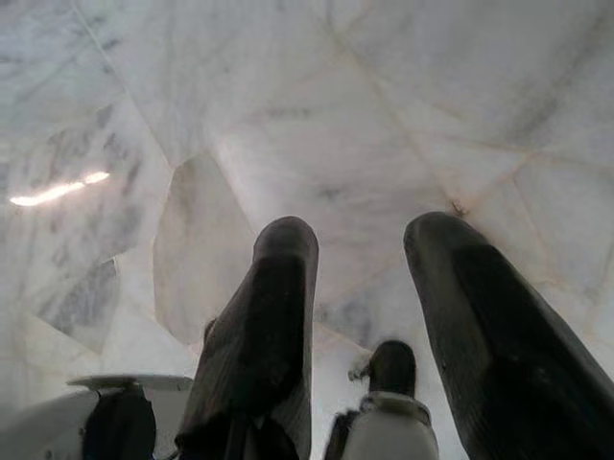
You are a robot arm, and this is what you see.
<question>Identify the one closer to the camera: the spot at (117, 126) or the spot at (55, 433). Format: JSON</question>
<answer>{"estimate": "spot at (55, 433)"}</answer>
<question>If I'm looking through this camera, how far away is the spot at (96, 167), in mm? No need to be exact. Format: JSON</question>
<answer>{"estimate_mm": 818}</answer>
<question>Which has more distance from the camera: the spot at (48, 59) or the spot at (416, 55)? Format: JSON</question>
<answer>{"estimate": "spot at (48, 59)"}</answer>
<question>What's the depth to the spot at (345, 273), in mm? No need to be exact. Format: JSON</question>
<answer>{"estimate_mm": 658}</answer>
<question>Along the viewing direction, how far away is the spot at (493, 174), in mm? No need to be exact. Format: JSON</question>
<answer>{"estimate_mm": 621}</answer>
